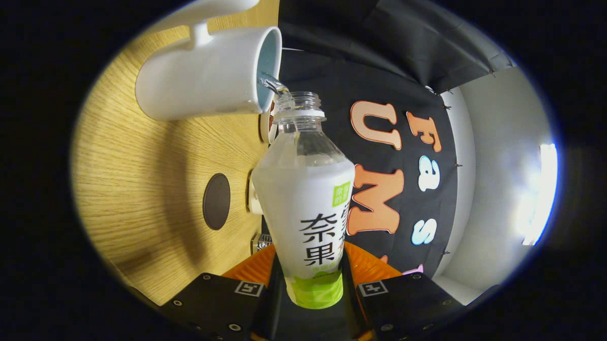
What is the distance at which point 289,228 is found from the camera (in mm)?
82

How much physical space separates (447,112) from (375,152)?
88.9cm

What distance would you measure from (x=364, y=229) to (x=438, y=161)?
0.661m

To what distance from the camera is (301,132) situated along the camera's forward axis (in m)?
0.085

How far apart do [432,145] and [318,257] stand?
104.0cm

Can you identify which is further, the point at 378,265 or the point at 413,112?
the point at 413,112

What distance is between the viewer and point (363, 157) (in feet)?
2.262

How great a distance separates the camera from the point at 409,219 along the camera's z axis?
683mm

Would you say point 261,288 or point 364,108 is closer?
point 261,288

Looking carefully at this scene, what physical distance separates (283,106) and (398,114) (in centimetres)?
90.2

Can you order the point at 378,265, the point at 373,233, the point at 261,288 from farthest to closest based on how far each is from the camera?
the point at 373,233 → the point at 378,265 → the point at 261,288

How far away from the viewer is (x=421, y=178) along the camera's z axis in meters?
0.718

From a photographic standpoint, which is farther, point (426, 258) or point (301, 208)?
point (426, 258)

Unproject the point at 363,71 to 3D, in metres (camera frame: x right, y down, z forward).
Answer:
(0.339, -0.669, 0.763)

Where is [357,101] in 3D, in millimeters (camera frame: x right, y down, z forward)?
(262, -395, 731)

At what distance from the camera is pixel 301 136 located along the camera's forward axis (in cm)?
8.4

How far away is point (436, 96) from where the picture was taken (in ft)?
2.755

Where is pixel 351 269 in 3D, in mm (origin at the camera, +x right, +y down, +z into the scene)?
(30, 73, 85)

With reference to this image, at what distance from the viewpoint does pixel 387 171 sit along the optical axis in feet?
2.272

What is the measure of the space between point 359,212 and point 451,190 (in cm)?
71.5

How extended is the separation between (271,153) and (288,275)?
0.101m

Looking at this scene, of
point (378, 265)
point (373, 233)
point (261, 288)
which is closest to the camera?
point (261, 288)

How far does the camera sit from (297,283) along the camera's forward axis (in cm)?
9.8
